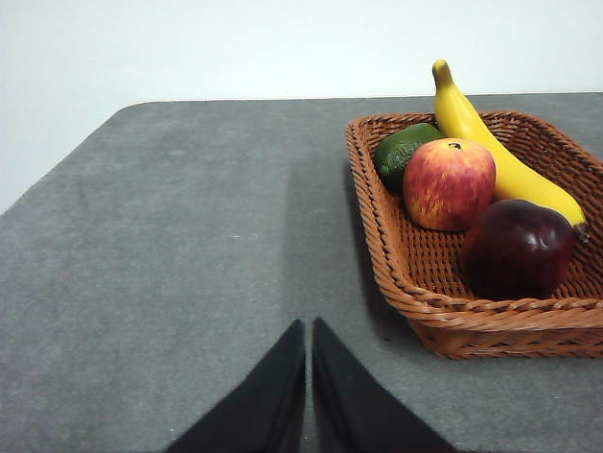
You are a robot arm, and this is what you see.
<question>Please give distance of the green fruit located at (403, 153) from the wicker basket located at (398, 256).</question>
<answer>0.155 meters</answer>
<question>Of the wicker basket located at (398, 256) and the red-orange apple located at (448, 183), which one is farther from the camera?</question>
<answer>The red-orange apple</answer>
<question>As seen in the photo, which lies farther from the camera: the green fruit located at (403, 153) or the point at (57, 396)?</question>
<answer>The green fruit located at (403, 153)</answer>
<question>Let me know the depth of the point at (89, 440).</question>
<answer>0.222 meters</answer>
<question>What's the camera depth reading for the point at (585, 187)?</question>
<answer>0.339 meters</answer>
<question>Which is closest to the camera between the point at (211, 243) and the point at (379, 121)?</question>
<answer>The point at (211, 243)</answer>
<question>Please report the distance between the lens and the point at (342, 94).</question>
<answer>0.705 meters</answer>
<question>I want to know how far the point at (356, 333) is from the camera.</question>
<answer>0.277 meters</answer>
